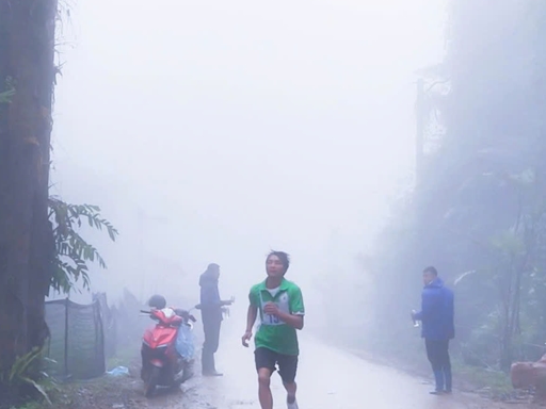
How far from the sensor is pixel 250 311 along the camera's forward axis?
10.2 meters

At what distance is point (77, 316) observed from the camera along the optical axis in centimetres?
1776

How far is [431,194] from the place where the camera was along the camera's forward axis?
134ft

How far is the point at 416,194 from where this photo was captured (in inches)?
1696

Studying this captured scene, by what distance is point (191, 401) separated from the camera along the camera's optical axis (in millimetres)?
13792

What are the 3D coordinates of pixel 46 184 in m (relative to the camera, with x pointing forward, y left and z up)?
(12.08, 2.53, 0.22)

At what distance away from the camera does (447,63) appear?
40.6m

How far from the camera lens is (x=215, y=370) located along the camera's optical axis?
19.3 metres

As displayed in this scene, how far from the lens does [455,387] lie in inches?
702

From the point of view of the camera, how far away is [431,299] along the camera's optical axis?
15.2m
